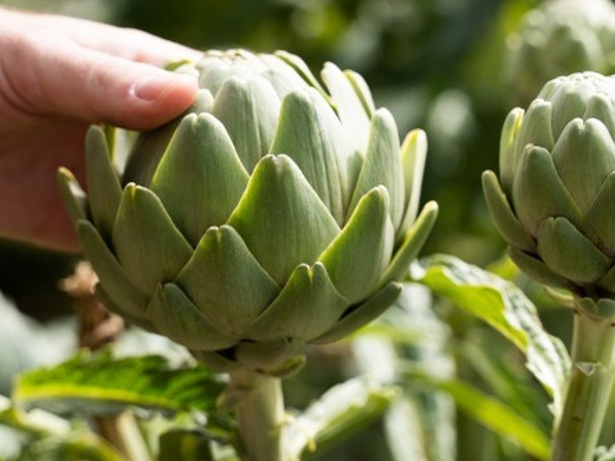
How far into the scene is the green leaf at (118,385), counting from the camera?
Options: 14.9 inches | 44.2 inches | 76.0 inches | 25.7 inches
25.7 inches
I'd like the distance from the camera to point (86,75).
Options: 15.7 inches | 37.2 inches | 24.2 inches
24.2 inches
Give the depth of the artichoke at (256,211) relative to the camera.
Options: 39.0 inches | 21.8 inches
21.8 inches
